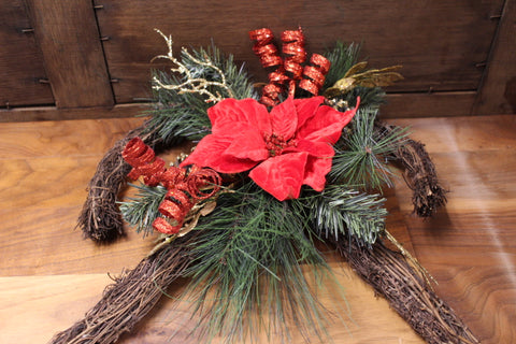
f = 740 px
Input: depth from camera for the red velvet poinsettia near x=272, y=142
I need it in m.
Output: 1.019 meters.
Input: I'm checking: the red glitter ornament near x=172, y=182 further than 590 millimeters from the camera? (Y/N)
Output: Y.
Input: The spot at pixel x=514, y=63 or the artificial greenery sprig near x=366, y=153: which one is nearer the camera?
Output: The artificial greenery sprig near x=366, y=153.
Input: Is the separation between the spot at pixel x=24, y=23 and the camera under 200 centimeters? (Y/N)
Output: Y.
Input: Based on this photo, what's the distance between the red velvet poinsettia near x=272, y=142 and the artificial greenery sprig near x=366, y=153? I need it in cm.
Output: 13.0 centimeters.
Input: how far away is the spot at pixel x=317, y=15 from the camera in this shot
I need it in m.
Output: 1.157 meters.
